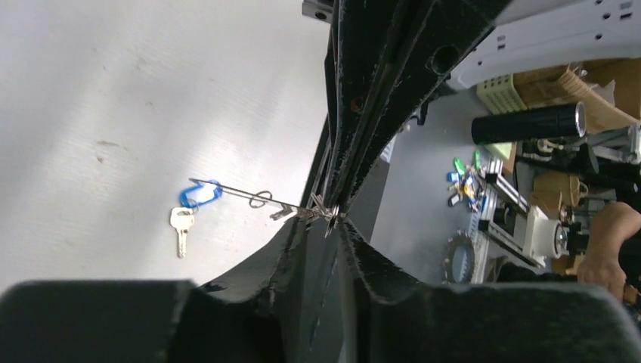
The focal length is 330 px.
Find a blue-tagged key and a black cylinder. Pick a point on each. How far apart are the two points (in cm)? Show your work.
Blue-tagged key: at (203, 193), depth ≈ 37.0 cm
Black cylinder: at (557, 121), depth ≈ 67.1 cm
Difference in the image plane ≈ 63.3 cm
Depth difference = 67.1 − 37.0 = 30.1 cm
Total distance = √(difference in the image plane² + depth difference²) = √(63.3² + 30.1²) = 70.1 cm
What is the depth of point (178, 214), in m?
0.351
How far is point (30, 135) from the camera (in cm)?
27.4
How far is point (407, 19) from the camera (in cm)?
10.4
